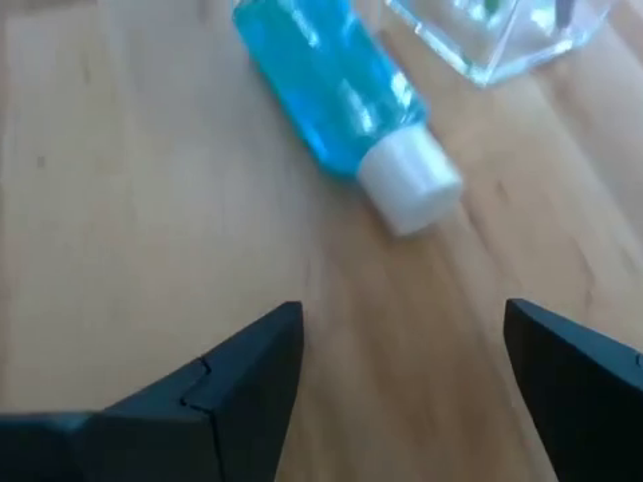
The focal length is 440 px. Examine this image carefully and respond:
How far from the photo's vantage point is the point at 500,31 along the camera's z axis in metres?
0.140

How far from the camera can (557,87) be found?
0.137 meters

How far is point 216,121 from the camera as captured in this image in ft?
0.424

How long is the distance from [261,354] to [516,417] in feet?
0.209

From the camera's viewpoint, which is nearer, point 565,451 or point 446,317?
point 565,451

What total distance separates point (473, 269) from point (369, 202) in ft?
0.110

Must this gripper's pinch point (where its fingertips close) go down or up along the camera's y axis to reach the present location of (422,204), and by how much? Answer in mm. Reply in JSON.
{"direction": "up", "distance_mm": 27}

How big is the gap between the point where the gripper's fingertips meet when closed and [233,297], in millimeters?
44

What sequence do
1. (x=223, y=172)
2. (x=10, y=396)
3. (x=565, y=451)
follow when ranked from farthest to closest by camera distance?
(x=223, y=172) → (x=10, y=396) → (x=565, y=451)

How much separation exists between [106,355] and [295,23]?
0.315 feet

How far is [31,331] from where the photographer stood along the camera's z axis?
0.106 metres

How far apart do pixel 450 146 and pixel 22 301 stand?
11.8 cm

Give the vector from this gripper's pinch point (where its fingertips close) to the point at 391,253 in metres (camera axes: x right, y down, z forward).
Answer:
(-0.004, -0.015, 0.006)

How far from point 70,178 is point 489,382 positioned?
0.391ft

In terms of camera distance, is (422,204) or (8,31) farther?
(8,31)

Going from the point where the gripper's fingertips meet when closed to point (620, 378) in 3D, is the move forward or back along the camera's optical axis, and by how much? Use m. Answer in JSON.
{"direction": "back", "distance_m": 0.047}

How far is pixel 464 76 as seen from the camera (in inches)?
5.44

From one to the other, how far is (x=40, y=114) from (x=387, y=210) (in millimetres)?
101

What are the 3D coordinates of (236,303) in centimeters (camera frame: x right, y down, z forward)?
(-2.0, 1.5, 10.8)

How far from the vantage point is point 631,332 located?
4.11 inches

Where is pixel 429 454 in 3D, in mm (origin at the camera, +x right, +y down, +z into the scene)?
(24, 48, 95)

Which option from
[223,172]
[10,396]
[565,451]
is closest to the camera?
[565,451]

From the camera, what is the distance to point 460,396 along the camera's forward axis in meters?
0.099

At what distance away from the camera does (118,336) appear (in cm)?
10.5

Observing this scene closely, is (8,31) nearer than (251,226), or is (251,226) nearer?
(251,226)

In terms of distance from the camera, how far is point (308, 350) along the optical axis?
104 mm

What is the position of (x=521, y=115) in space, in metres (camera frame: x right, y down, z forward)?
(0.064, -0.040, 0.132)
